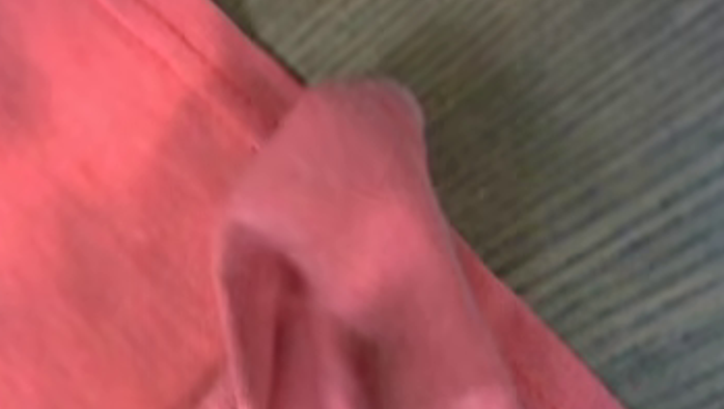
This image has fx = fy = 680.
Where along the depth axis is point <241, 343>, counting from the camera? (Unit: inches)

~4.9 inches

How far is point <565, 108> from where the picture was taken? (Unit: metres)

~0.116 metres

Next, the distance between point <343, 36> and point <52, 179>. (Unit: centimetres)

~6.5 centimetres

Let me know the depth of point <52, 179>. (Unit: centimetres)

~13.0 centimetres

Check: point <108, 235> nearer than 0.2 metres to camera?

Yes

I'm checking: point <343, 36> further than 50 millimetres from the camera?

Yes

